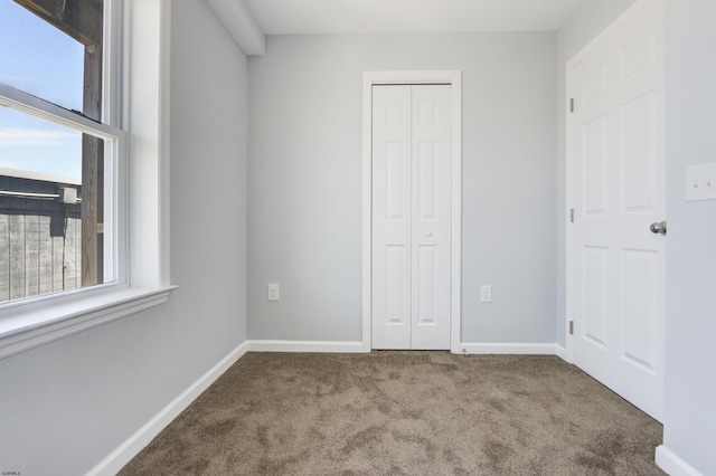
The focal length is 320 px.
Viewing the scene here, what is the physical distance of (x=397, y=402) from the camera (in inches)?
67.3

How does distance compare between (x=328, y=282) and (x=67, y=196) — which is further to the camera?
(x=328, y=282)

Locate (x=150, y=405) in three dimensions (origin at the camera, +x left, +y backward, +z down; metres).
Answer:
(0.91, -1.40, 0.73)

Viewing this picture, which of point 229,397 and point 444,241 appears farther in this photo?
point 444,241

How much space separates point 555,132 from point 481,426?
208 centimetres

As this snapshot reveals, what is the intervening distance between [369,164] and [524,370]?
5.81 ft

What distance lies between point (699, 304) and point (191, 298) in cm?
217

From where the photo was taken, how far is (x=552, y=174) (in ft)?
7.77

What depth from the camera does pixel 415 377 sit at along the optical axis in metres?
2.02

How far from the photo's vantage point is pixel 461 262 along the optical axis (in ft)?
7.88

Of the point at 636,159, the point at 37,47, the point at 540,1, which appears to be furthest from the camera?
the point at 540,1

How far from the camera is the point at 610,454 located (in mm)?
1329

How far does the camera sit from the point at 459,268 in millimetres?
2396

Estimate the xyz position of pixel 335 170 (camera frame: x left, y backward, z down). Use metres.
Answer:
(0.18, -2.44, -0.52)

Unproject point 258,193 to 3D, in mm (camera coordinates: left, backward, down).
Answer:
(762, -2459, -340)

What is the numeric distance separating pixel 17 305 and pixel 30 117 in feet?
1.95

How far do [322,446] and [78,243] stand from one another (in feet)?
4.16

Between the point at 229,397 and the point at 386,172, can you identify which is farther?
the point at 386,172

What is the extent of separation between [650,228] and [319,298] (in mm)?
2009

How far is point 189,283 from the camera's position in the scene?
1700mm

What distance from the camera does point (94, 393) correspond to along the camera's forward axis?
113 centimetres

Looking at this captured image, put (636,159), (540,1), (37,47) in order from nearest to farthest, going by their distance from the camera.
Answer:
(37,47)
(636,159)
(540,1)

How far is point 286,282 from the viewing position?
2461 mm
